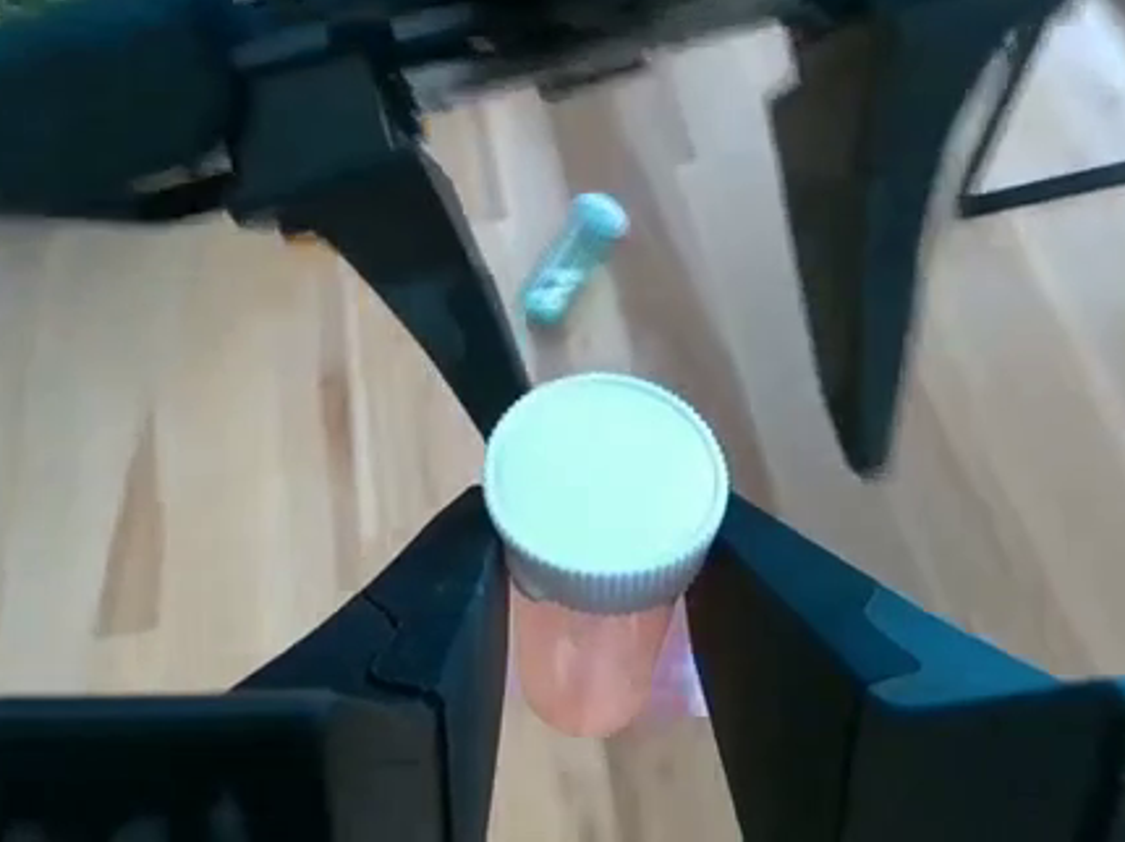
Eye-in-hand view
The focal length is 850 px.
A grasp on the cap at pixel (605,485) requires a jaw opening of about 2.4 cm.
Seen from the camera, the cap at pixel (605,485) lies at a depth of 8.4 cm.
